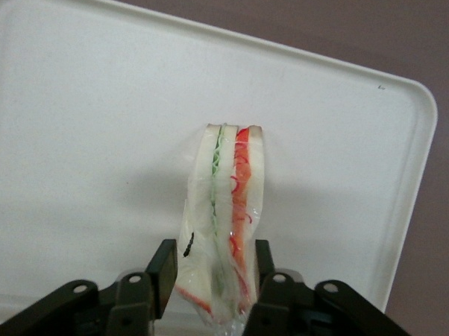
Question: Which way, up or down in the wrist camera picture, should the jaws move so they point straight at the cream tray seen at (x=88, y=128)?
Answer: up

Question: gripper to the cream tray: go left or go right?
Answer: left

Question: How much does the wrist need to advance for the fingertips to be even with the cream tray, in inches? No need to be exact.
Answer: 3

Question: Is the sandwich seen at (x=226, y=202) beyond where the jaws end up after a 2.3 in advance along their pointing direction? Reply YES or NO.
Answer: NO.

